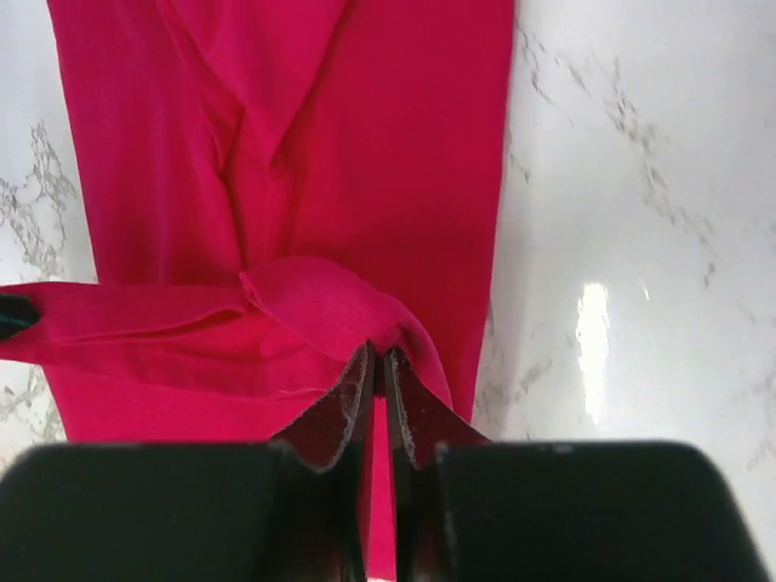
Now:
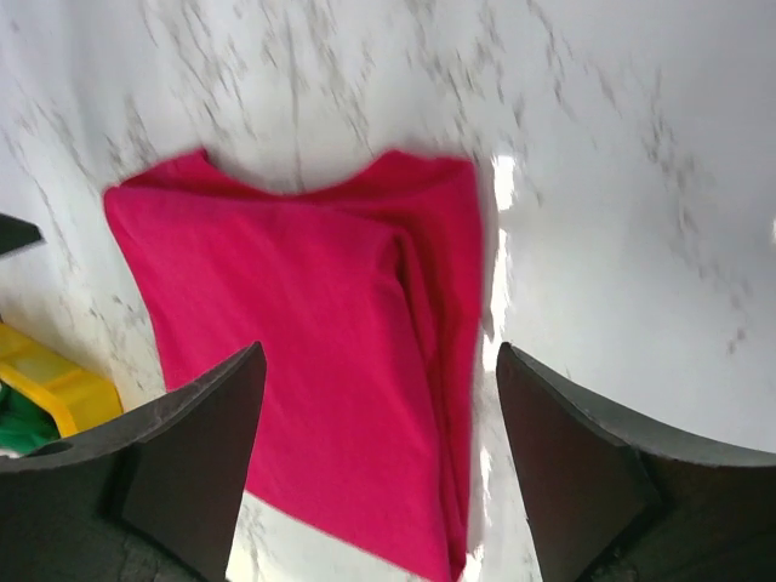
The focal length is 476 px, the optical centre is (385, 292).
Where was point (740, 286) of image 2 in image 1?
[704, 225]
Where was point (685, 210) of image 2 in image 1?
[652, 168]
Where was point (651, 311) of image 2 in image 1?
[637, 261]
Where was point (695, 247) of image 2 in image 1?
[664, 198]
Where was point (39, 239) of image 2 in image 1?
out of view
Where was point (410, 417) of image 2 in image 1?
hidden
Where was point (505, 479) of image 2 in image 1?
hidden
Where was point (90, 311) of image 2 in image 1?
out of view
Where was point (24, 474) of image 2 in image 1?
on the gripper
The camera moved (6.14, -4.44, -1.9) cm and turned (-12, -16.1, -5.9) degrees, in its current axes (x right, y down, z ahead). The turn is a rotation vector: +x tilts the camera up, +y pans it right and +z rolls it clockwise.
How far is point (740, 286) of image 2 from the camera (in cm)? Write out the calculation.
Same point in image 1: (704, 225)
Lens distortion: small
Without the rotation = (704, 225) rotated by (12, 16.1, 5.9) degrees = (994, 135)
Parallax in x = 994 - 740 = 254 px
Pixels from centre = 994 - 385 = 609 px
Depth = (focal length × move right - pixels from centre × move ahead) / parallax = (476 × 6.14 - 609 × (-1.9)) / 254 = (2922.64 - (-1157.1)) / 254 = 4079.74 / 254 = 16.1 cm
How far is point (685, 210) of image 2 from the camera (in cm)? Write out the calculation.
Same point in image 1: (652, 168)
Lens distortion: small
Without the rotation = (652, 168) rotated by (12, 16.1, 5.9) degrees = (930, 51)
Parallax in x = 930 - 685 = 245 px
Pixels from centre = 930 - 385 = 545 px
Depth = (focal length × move right - pixels from centre × move ahead) / parallax = (476 × 6.14 - 545 × (-1.9)) / 245 = (2922.64 - (-1035.5)) / 245 = 3958.14 / 245 = 16.2 cm
